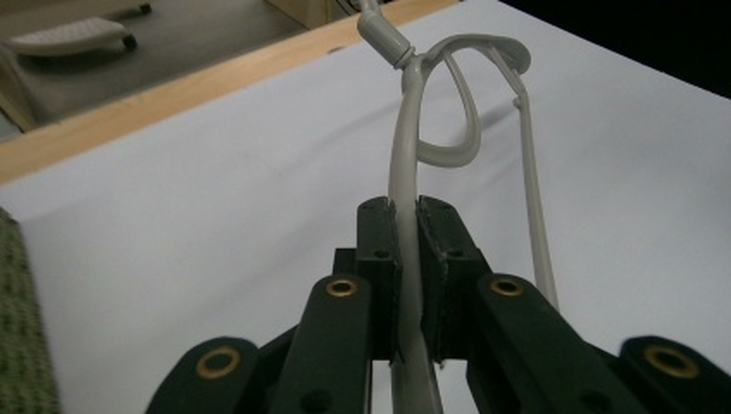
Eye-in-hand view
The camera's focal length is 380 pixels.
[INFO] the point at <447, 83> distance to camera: 16.2 inches
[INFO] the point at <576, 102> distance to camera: 15.4 inches
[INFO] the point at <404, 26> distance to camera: 19.5 inches
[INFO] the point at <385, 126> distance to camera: 14.3 inches
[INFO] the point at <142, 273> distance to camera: 10.3 inches
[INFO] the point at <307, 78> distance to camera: 16.3 inches
